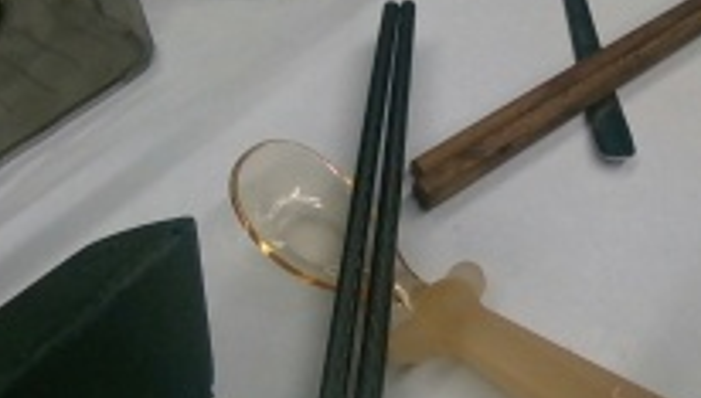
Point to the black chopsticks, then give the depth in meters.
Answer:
[359,297], 0.154 meters

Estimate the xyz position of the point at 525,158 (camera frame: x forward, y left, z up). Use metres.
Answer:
(0.187, -0.046, 0.011)

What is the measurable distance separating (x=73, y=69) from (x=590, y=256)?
0.439ft

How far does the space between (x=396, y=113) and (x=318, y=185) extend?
0.03 meters

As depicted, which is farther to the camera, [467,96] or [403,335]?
[467,96]

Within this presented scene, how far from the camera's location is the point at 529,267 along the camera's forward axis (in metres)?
0.17

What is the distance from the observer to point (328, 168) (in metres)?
0.19

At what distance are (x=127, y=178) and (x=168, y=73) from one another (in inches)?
1.46

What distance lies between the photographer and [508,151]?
7.26 inches

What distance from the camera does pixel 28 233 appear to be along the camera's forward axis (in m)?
0.18

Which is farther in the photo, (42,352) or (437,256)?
(437,256)

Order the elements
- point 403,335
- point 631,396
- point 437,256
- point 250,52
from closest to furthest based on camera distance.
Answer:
1. point 631,396
2. point 403,335
3. point 437,256
4. point 250,52

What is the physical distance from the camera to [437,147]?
0.598 feet

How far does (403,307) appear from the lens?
15.4 centimetres

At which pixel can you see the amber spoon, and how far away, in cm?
(522, 375), 13.9 cm

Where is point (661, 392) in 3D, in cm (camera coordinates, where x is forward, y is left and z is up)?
(14.6, -6.5, -4.1)

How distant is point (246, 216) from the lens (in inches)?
7.05

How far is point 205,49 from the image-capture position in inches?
8.57

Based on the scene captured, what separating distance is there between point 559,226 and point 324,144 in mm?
64
